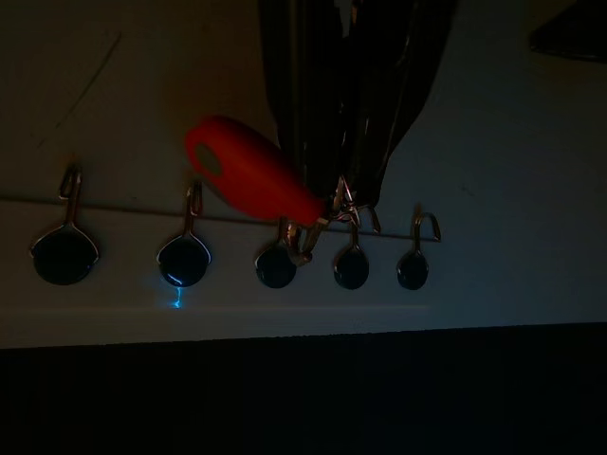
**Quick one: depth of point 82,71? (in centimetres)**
12.0 cm

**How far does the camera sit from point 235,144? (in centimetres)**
9.4 cm

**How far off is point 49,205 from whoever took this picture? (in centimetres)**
12.2 cm

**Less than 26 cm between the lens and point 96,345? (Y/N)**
Y

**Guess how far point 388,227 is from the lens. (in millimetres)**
184 mm

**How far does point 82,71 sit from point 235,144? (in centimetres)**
6.8 cm

